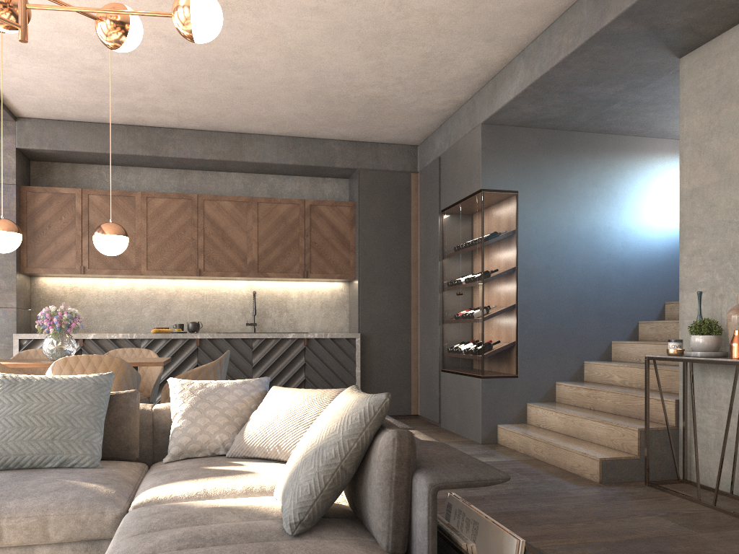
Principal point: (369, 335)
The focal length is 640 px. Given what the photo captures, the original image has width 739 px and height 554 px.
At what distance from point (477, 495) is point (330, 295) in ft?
13.3

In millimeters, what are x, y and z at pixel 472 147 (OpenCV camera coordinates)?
(912, -1666, 5650)

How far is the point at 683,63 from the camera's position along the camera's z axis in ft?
13.6

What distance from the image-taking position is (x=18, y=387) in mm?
2861

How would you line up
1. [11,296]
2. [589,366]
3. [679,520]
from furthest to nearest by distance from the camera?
[11,296] → [589,366] → [679,520]

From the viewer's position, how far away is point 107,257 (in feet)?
21.3

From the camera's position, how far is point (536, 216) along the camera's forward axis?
559 cm

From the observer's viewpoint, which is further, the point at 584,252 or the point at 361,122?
the point at 361,122

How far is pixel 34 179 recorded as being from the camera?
6652 millimetres

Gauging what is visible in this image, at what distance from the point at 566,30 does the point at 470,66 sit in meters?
1.01

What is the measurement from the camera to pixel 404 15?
4.20m

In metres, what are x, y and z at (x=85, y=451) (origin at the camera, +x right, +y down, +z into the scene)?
(-1.23, 0.50, 2.76)

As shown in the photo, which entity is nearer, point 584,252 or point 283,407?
point 283,407

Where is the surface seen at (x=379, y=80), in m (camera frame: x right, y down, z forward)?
(0.09, -2.12, 5.29)

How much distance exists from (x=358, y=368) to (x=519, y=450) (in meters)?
2.26

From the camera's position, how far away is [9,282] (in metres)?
6.16

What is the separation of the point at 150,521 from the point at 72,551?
0.51m

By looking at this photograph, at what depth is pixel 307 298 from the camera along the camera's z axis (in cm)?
733

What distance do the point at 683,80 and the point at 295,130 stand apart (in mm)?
3766

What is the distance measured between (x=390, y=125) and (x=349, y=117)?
0.46 meters

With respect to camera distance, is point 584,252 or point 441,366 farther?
point 441,366

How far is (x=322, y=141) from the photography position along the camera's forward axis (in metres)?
6.87

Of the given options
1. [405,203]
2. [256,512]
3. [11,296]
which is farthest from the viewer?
[405,203]
